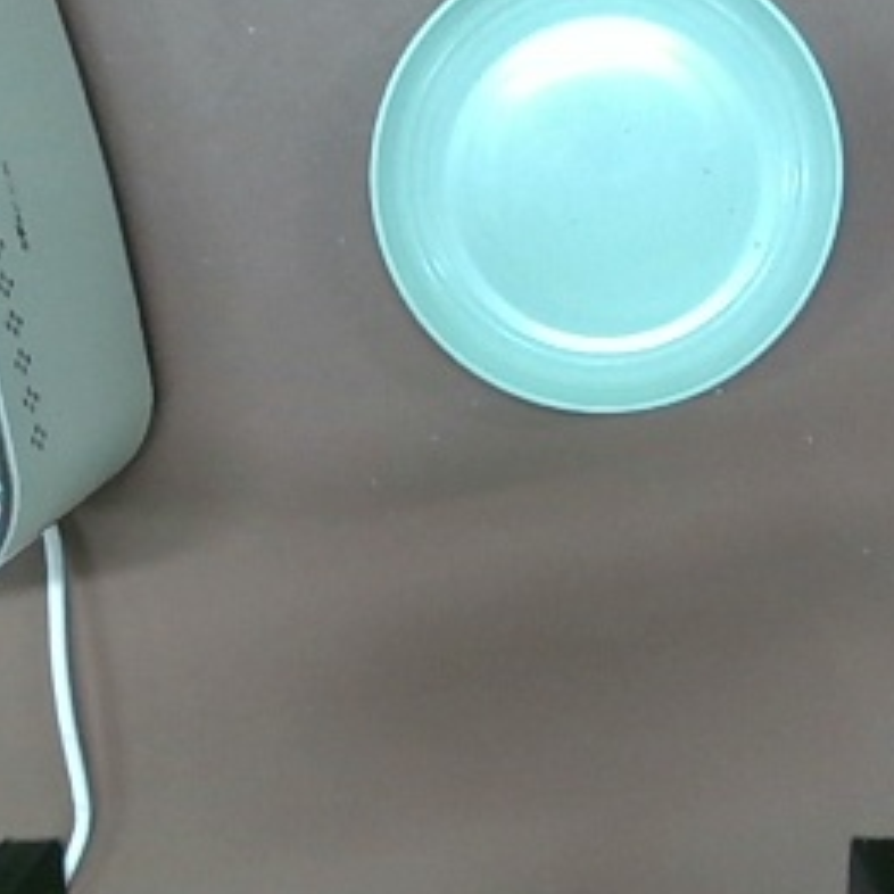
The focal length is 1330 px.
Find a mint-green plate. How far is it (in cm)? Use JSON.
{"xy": [609, 127], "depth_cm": 57.0}
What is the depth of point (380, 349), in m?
0.59
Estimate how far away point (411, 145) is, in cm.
56.1
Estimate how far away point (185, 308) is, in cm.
58.9
